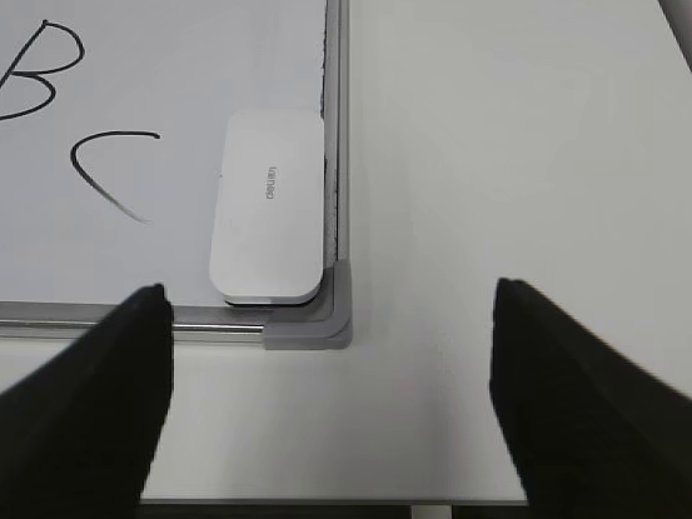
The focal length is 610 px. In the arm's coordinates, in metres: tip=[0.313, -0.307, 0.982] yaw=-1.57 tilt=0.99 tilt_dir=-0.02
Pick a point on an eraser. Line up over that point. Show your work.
Eraser: pixel (267, 206)
Where the gripper would land: (306, 478)
Offset right in the picture ≈ -0.024 m
Offset up in the picture ≈ 0.140 m
Picture right, in the arm's axes = (cos(yaw), sin(yaw)) = (cos(-1.57), sin(-1.57)) = (0.001, -1.000)
Picture up, in the arm's axes = (-sin(yaw), cos(yaw)) = (1.000, 0.001)
Move = offset right × picture right + offset up × picture up = -0.024 × (0.001, -1.000) + 0.140 × (1.000, 0.001) = (0.140, 0.024) m
New position = tip + move = (0.313, -0.307) + (0.140, 0.024) = (0.453, -0.283) m
Length of the move = √(0.140² + 0.024²) = 0.142 m
Lined up before moving (within 0.02 m)? 0.142 ≥ 0.02, so no
